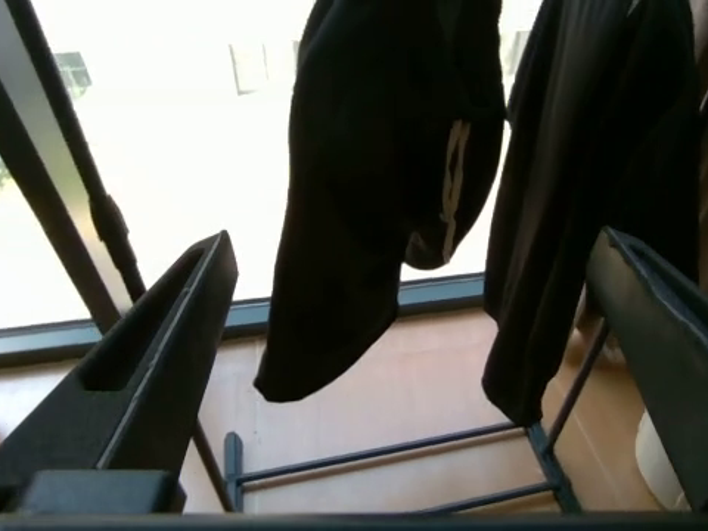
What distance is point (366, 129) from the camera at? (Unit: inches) 16.5 in
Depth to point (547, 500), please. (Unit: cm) 110.7 cm
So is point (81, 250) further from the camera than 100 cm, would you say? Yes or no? Yes
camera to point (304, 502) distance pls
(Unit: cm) 112.7 cm
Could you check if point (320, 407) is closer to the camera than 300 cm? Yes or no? Yes
